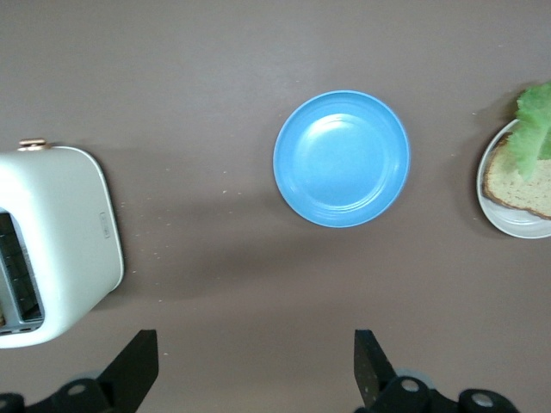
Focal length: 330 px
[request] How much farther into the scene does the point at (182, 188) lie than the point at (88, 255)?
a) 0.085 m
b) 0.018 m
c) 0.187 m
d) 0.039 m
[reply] a
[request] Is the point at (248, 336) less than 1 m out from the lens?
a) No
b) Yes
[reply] b
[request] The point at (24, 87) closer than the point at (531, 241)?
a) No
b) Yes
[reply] b
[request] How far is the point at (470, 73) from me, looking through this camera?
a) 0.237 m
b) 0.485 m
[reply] b
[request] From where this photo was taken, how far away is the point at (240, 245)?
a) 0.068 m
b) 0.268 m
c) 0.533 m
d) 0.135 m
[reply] c
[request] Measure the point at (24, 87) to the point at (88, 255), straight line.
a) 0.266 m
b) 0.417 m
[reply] a
